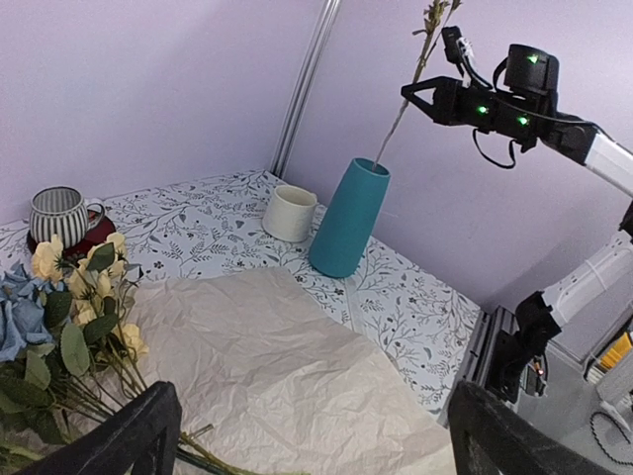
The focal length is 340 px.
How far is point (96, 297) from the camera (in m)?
0.339
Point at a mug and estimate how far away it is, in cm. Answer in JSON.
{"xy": [62, 218], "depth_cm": 39.3}
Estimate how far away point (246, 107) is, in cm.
78.3
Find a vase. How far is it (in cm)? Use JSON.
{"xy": [341, 237], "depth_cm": 58.6}
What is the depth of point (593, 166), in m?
0.344
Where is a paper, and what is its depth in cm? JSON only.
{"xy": [298, 393], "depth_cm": 37.3}
